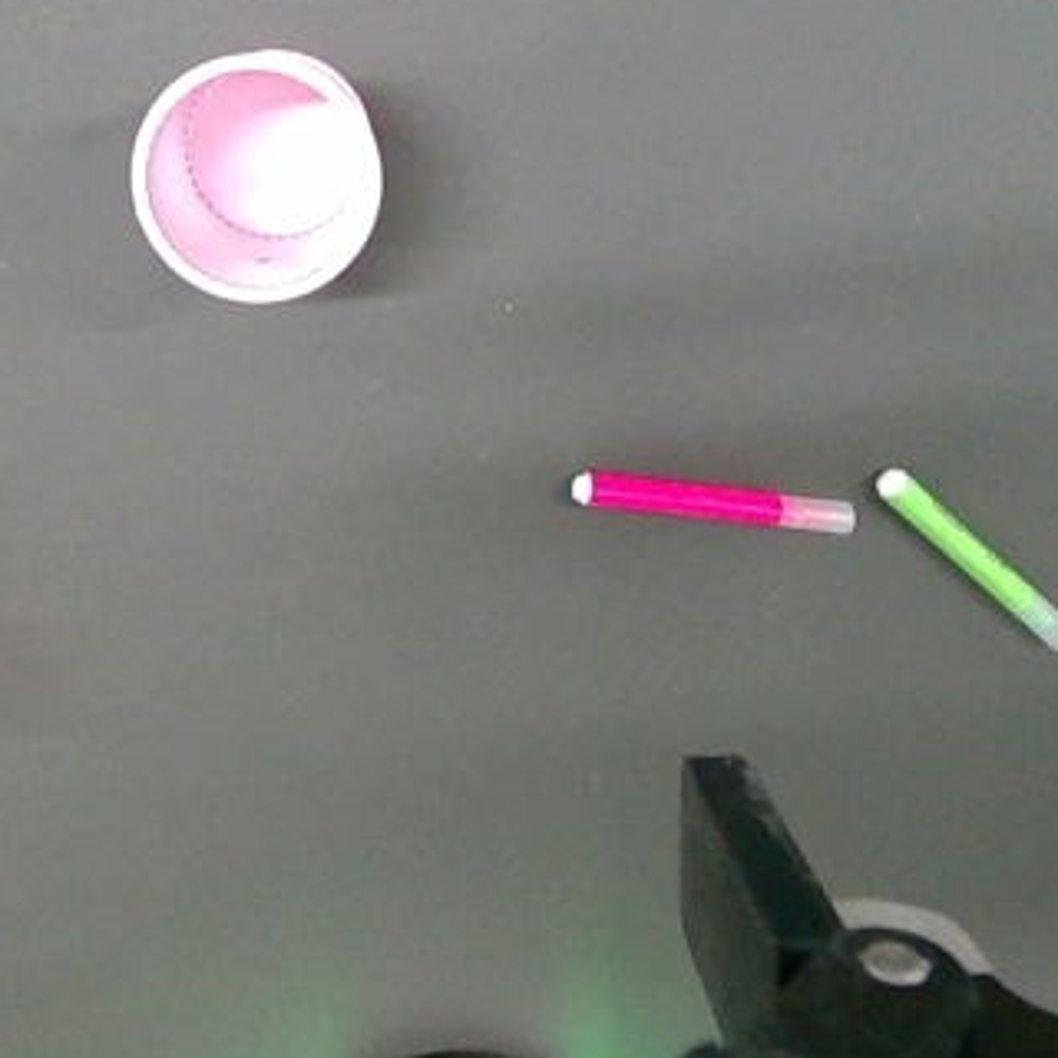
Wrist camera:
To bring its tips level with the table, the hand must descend 42.2 cm.
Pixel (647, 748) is 0.0 cm above the table.
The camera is 56.3 cm above the table.
